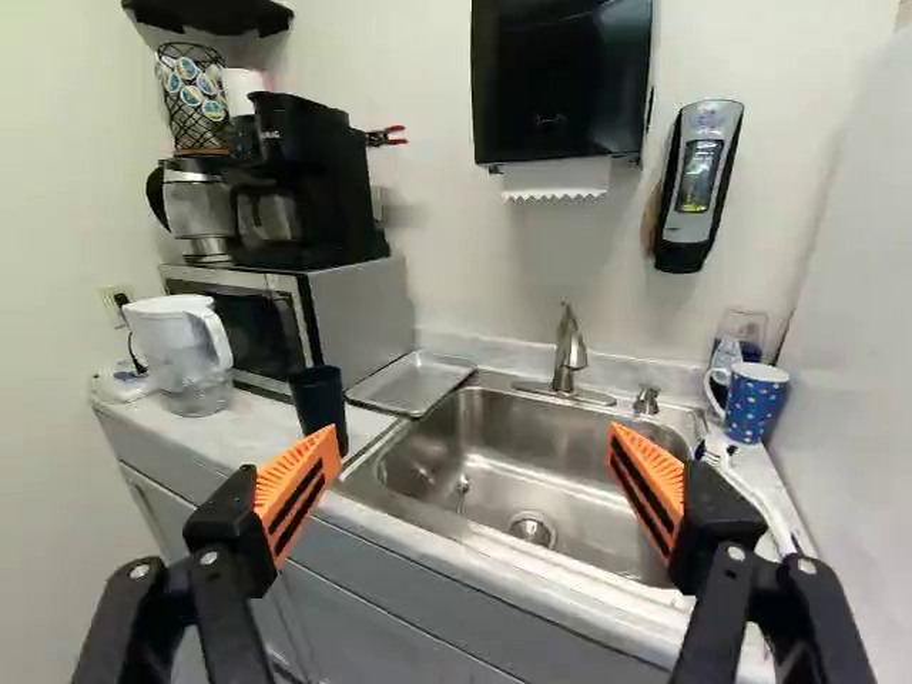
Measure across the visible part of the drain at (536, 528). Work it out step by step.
Physical size: about 9.5 cm
Opposite edges: (510, 520), (555, 535)
Size in pixels = sqrt((555 - 510)^2 + (535 - 520)^2) = 47 px
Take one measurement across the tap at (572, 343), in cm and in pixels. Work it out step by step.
Physical size: about 17.9 cm
Opposite edges: (567, 391), (576, 318)
Size in pixels = sqrt((576 - 567)^2 + (391 - 318)^2) = 74 px
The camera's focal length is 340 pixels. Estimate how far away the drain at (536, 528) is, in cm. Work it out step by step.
Distance from the camera = focal length * physical size / size in pixels = 340 * 9.5 / 47 = 68.7 cm
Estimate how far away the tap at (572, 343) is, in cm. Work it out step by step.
Distance from the camera = focal length * physical size / size in pixels = 340 * 17.9 / 74 = 82.2 cm
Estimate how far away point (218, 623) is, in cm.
8.6
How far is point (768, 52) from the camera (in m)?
0.549
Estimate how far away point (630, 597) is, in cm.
39.7
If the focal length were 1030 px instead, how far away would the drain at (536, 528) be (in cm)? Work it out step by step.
Distance from the camera = focal length * physical size / size in pixels = 1030 * 9.5 / 47 = 208.2 cm
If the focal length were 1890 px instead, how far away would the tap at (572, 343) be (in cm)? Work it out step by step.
Distance from the camera = focal length * physical size / size in pixels = 1890 * 17.9 / 74 = 457.2 cm
